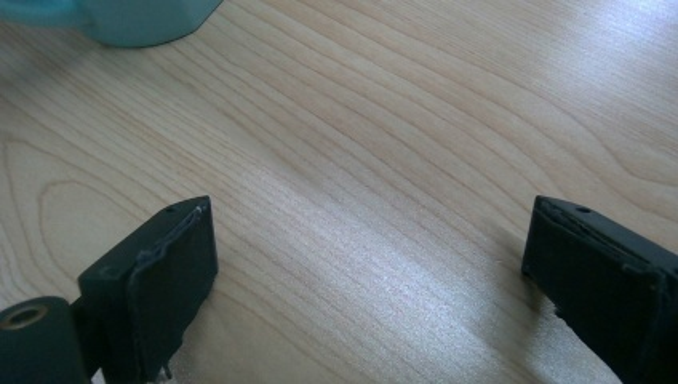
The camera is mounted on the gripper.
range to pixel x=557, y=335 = 9.2 cm
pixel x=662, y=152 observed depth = 11.8 cm
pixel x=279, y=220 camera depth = 10.7 cm
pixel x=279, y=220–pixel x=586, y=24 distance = 15.3 cm
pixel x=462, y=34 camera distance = 14.5 cm
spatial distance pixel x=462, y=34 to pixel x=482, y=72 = 2.2 cm
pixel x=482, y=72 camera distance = 13.5 cm
